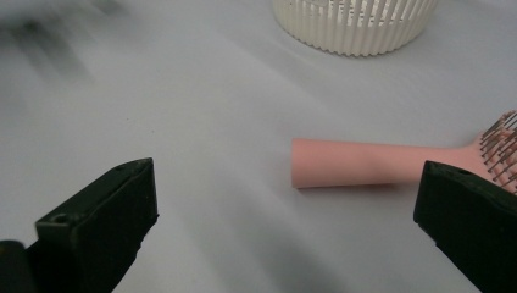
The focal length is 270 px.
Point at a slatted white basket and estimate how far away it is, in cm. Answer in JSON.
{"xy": [357, 27], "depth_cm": 20.2}
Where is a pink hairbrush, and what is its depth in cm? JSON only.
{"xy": [331, 162], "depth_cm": 14.9}
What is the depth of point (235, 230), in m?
0.160
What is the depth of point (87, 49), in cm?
28.8
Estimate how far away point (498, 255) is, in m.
0.064
